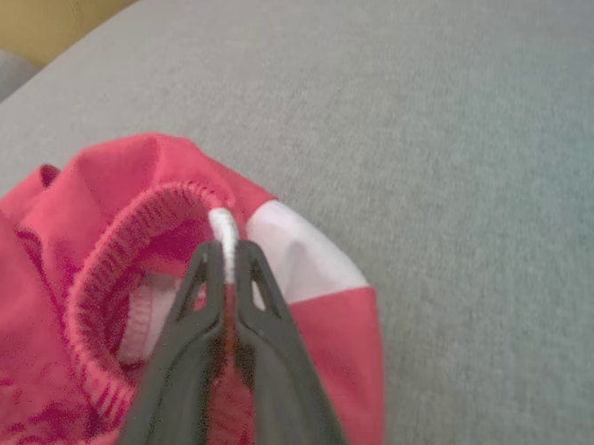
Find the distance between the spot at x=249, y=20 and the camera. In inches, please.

Depth: 13.4 in.

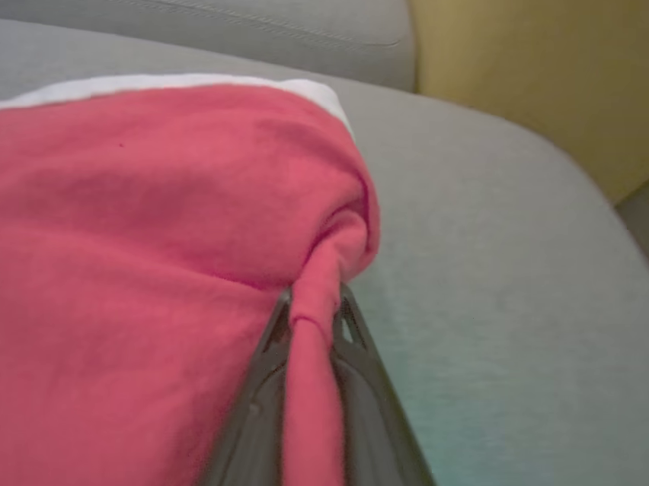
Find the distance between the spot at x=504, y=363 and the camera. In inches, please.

Depth: 6.7 in.

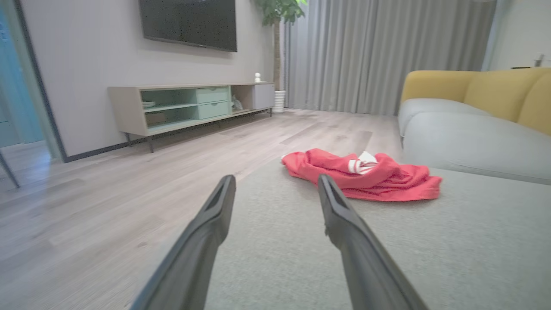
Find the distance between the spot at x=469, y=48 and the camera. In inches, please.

Depth: 106.8 in.

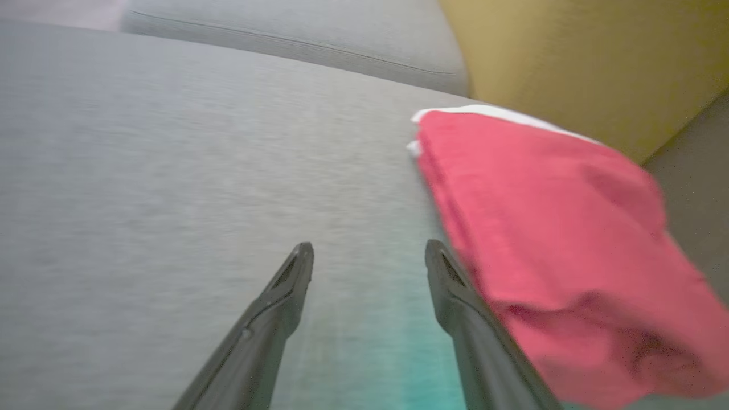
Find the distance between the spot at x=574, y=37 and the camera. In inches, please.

Depth: 13.4 in.

